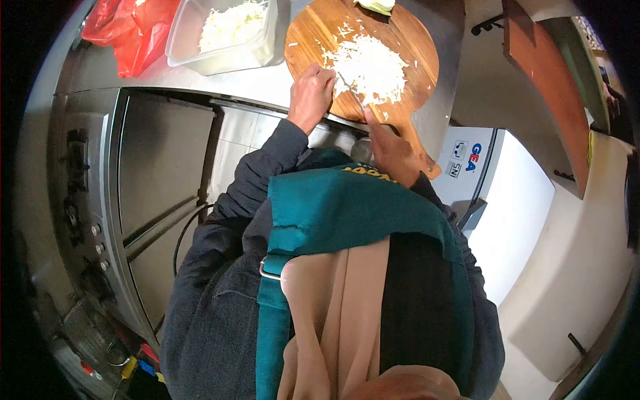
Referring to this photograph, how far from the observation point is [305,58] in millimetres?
312

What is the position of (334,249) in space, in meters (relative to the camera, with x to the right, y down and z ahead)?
(0.006, 0.041, 0.170)

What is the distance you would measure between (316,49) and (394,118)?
0.659ft

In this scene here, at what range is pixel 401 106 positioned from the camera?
0.35 metres

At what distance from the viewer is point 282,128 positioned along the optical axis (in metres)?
0.30

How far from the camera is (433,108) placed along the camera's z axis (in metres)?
0.37

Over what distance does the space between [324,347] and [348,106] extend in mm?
358

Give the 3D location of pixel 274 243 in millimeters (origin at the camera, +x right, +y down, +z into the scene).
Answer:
(-46, 38, 175)

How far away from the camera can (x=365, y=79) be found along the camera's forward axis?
32.9 cm

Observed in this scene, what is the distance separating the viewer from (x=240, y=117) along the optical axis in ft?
3.68

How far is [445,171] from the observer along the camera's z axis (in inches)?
25.96

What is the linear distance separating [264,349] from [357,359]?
0.208 ft

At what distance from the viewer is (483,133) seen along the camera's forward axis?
0.49 metres

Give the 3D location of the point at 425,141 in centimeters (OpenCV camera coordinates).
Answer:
(21.2, -12.6, 39.5)

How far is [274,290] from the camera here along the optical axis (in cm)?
14.0
